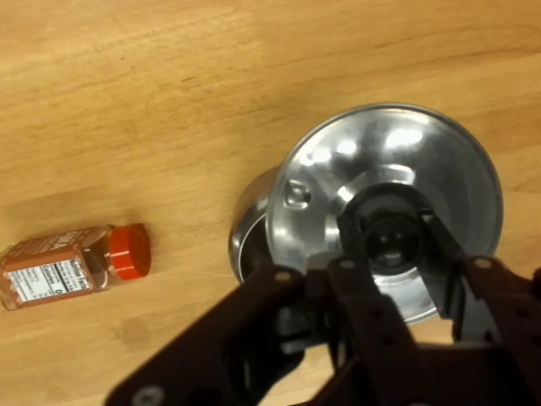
**Question:** Quick one: is the lid at [128, 242] under 0.02 meters wide?
(1) Yes
(2) No
**Answer:** 2

**Question:** Work out how far the lid at [128, 242] is from the camera's viewpoint.
(1) 0.61 meters
(2) 0.34 meters
**Answer:** 2

